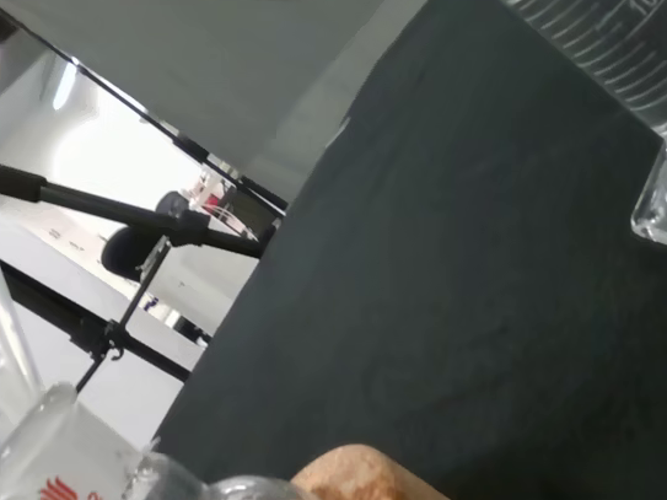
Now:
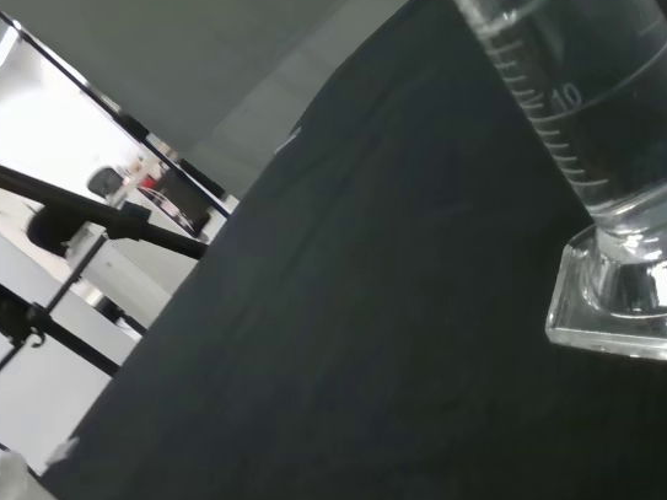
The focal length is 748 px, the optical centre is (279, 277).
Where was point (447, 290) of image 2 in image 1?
[493, 230]
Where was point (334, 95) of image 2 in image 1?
[380, 79]
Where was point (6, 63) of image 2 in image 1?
[69, 100]
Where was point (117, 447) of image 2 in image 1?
[191, 436]
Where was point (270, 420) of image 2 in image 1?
[330, 383]
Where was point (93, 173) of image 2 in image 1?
[160, 199]
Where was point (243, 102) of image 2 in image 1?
[296, 108]
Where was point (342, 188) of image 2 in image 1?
[389, 161]
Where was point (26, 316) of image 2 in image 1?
[104, 331]
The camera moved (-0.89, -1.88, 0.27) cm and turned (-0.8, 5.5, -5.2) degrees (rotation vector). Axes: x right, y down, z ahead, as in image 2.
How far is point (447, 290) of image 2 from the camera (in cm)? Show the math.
Match in image 1: (493, 230)
Lens distortion: small
Without the rotation = (493, 230) rotated by (0.8, -5.5, 5.2) degrees = (421, 237)
Disparity in y = 237 - 290 = -53 px
Pixels from centre = 237 - 277 = -40 px
Depth = (focal length * move down - pixels from centre * move ahead) / disparity = (748 * (-1.88) - (-40) * 0.27) / (-53) = (-1406.24 - (-10.8)) / (-53) = -1395.44 / (-53) = 26.3 cm
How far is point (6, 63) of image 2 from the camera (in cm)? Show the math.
Match in image 1: (69, 100)
Lens distortion: small
Without the rotation = (69, 100) rotated by (0.8, -5.5, 5.2) degrees = (7, 61)
Disparity in y = 61 - 63 = -2 px, too small to triangulate
Depth ~ 559.1 cm
